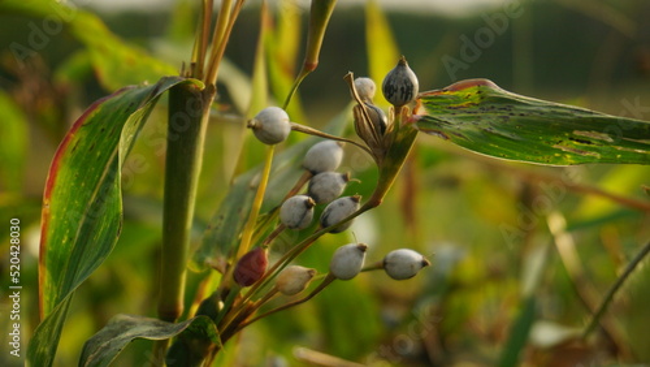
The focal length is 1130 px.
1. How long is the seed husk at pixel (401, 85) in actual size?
1.1 cm
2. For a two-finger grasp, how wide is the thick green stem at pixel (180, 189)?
0.7 cm
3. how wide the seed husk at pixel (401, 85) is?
0.7 cm
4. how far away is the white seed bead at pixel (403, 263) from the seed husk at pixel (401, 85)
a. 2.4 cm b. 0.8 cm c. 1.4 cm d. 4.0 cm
d
